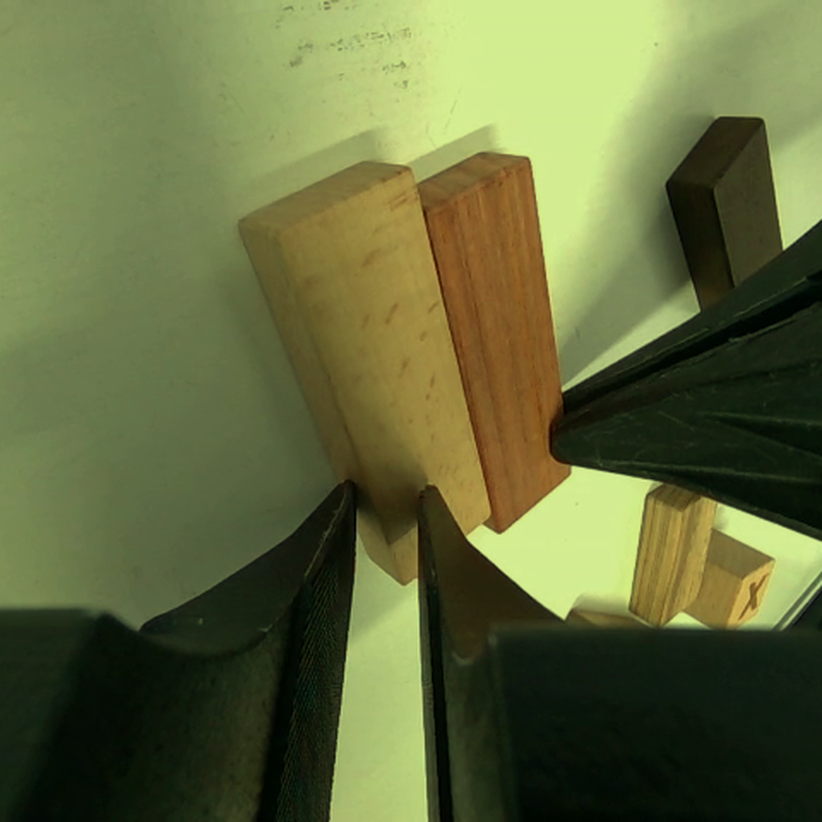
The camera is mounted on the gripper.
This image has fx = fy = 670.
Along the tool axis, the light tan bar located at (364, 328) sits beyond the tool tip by 1.0 cm.
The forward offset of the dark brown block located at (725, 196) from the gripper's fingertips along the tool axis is 8.7 cm.
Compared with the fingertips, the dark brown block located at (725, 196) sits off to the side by 9.4 cm to the right.
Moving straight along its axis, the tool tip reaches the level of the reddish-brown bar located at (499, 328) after 2.8 cm.
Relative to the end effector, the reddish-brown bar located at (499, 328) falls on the right.
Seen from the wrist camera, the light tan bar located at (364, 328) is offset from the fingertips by 0.3 cm to the left.
